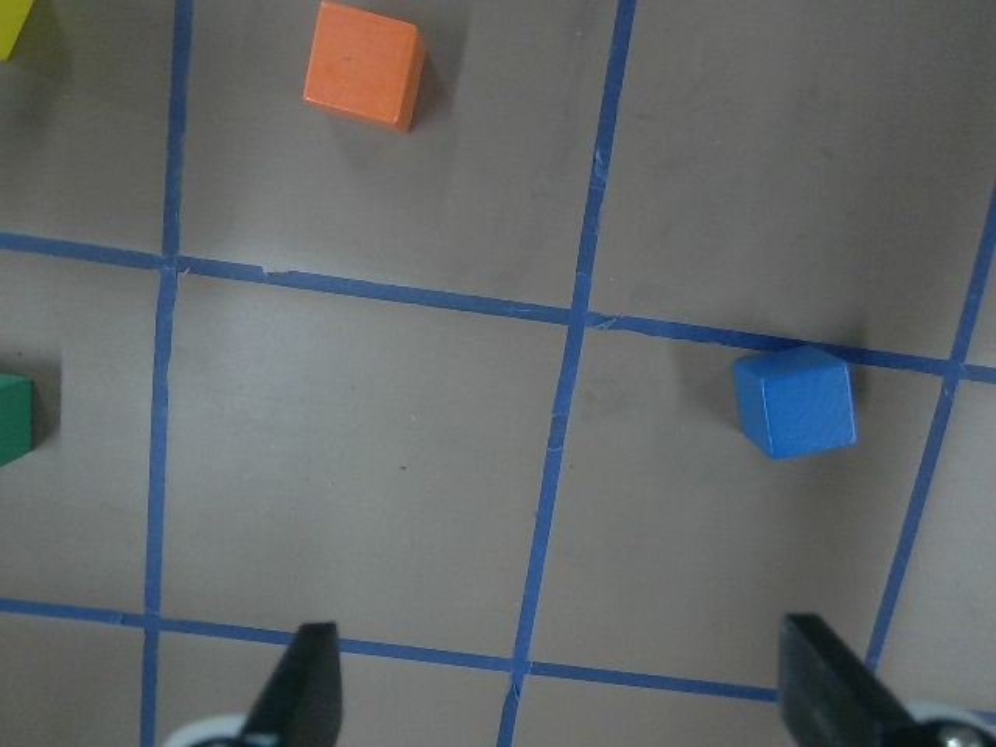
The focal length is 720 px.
L/R offset to the blue block at pixel (794, 392) from the tips? Roughly is fine.
0.15 m right.
In the gripper frame, how far must I translate up or down so I'm aligned with the blue block at pixel (794, 392)? Roughly is fine.
0.02 m up.
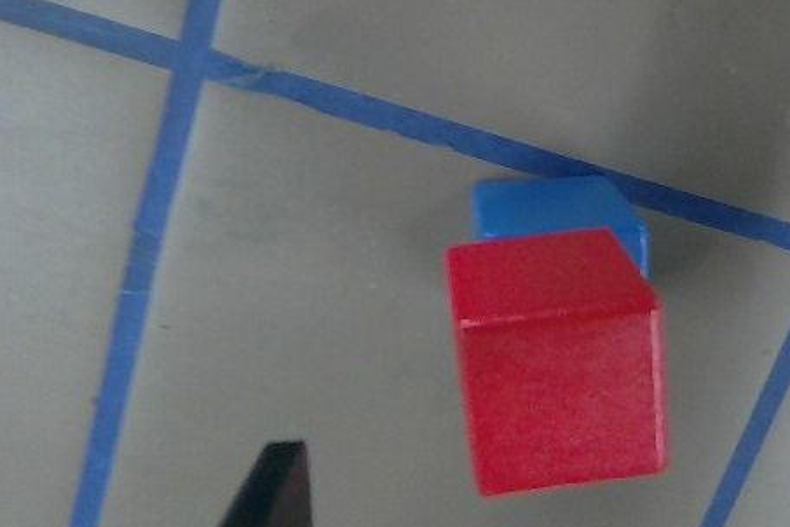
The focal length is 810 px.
In the gripper frame, how far must I translate up or down so I'm aligned with the red block at pixel (558, 314)? Roughly is fine.
0.02 m up.
